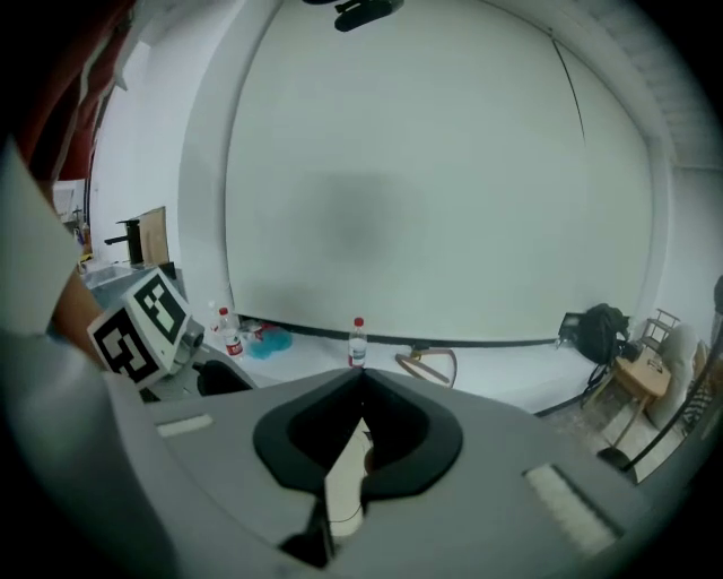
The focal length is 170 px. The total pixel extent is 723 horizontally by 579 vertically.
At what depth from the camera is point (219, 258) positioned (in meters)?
0.59

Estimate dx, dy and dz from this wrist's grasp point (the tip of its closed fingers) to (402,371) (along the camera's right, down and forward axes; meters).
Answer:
(0.156, 0.280, 0.513)

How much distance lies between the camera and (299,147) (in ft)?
1.55

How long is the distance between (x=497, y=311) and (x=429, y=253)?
1.350ft

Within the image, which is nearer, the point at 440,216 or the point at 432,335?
the point at 440,216

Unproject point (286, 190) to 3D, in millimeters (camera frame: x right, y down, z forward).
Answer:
(-277, -341, 524)

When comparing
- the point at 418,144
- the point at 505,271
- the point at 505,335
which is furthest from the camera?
the point at 505,335

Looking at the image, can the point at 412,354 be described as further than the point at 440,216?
Yes

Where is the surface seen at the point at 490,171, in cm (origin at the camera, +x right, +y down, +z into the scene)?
(44.6, -40.8, 45.0)

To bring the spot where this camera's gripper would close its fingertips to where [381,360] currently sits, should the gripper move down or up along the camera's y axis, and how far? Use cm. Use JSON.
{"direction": "down", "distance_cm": 25.3}

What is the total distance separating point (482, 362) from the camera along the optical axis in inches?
25.93

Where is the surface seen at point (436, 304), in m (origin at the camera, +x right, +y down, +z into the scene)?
(0.279, 0.070, 0.629)

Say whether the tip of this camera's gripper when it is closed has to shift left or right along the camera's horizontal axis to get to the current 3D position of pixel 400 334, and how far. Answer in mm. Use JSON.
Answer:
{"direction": "right", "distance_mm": 154}

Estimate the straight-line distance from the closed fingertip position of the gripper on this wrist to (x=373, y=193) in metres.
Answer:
0.54

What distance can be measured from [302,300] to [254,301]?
24.0cm

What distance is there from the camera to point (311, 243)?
58.3 centimetres

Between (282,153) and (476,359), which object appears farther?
(476,359)

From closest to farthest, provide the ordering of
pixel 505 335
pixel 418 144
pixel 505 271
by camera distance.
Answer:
pixel 418 144 < pixel 505 271 < pixel 505 335

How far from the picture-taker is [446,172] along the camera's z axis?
472mm

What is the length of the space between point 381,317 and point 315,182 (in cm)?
54.7

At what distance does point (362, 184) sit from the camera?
19.96 inches

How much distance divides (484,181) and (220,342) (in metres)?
1.22

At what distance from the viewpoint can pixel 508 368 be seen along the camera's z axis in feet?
1.99

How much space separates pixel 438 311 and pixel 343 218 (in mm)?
497

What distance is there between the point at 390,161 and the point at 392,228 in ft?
0.74

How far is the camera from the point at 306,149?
0.47 m

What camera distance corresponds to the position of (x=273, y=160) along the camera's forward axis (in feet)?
1.60
